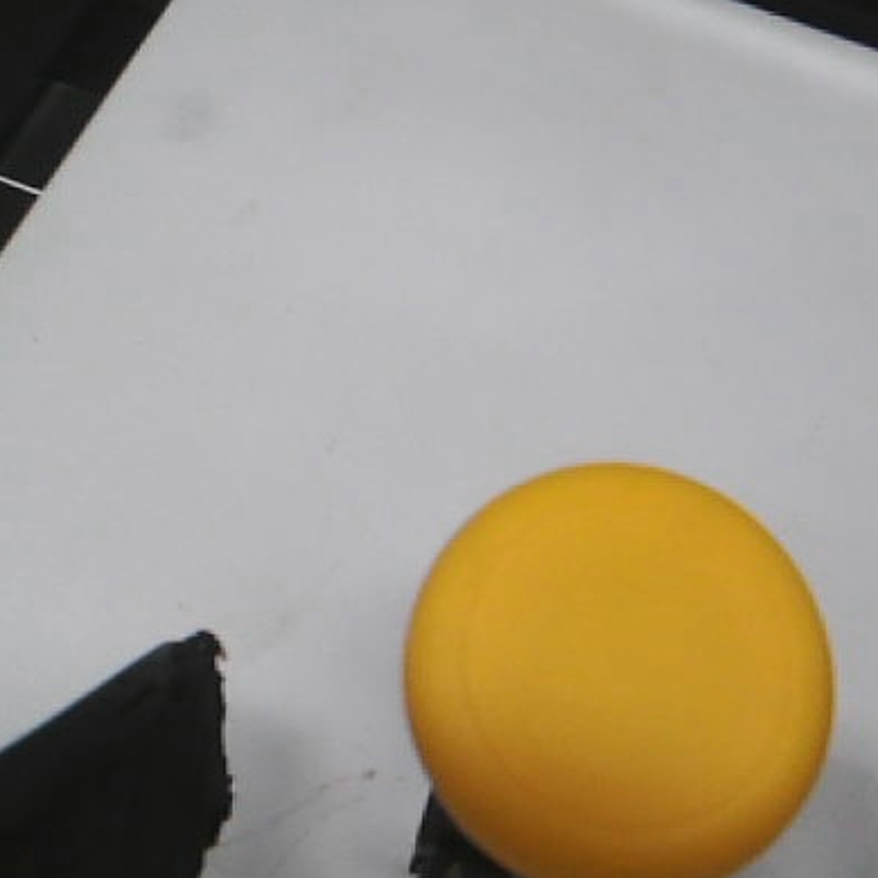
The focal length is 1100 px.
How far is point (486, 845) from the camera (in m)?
0.093
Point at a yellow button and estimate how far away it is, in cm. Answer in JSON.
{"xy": [621, 675], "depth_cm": 9.6}
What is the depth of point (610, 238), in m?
0.206
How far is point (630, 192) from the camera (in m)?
0.211
